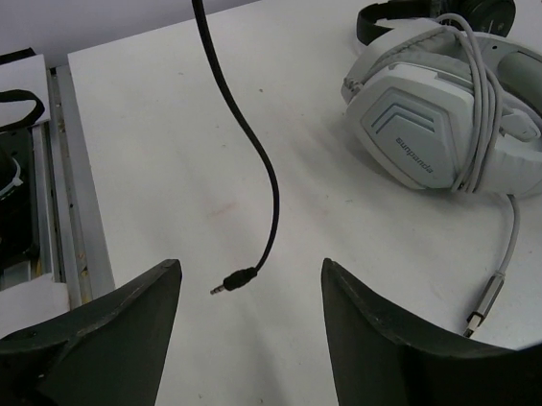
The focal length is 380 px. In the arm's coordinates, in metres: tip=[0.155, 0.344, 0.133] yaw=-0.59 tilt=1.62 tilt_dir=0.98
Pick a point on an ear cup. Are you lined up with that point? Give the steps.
Ear cup: pixel (489, 11)
Where the gripper would land if lowered vertically: (270, 378)
Offset right in the picture ≈ 0.242 m
Offset up in the picture ≈ 0.354 m
Picture right, in the arm's axes = (cos(yaw), sin(yaw)) = (cos(-0.59), sin(-0.59)) = (0.831, -0.556)
Picture up, in the arm's axes = (-sin(yaw), cos(yaw)) = (0.556, 0.831)
Move = offset right · picture right + offset up · picture up = 0.242 · (0.831, -0.556) + 0.354 · (0.556, 0.831) = (0.398, 0.160) m
Goal = tip + move = (0.155, 0.344) + (0.398, 0.160) = (0.553, 0.504) m
Length of the move = √(0.398² + 0.160²) = 0.429 m
Lined up (within 0.02 m)? 0.429 ≥ 0.02, so no
